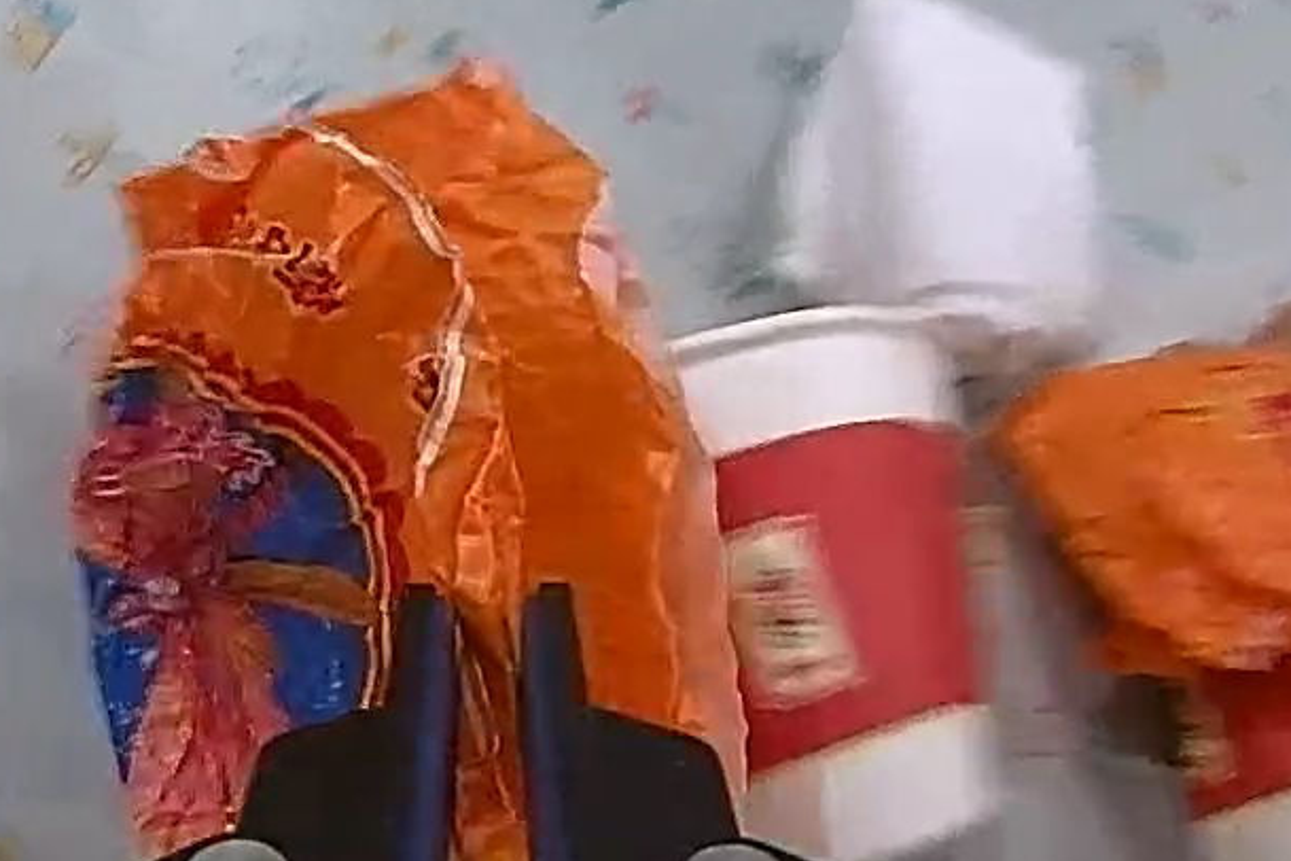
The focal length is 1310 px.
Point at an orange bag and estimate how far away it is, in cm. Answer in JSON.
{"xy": [380, 363], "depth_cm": 13.5}
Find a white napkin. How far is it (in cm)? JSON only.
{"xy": [933, 181], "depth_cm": 24.6}
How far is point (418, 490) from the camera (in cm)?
12.6
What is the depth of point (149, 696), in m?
0.150
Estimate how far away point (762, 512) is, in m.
0.194
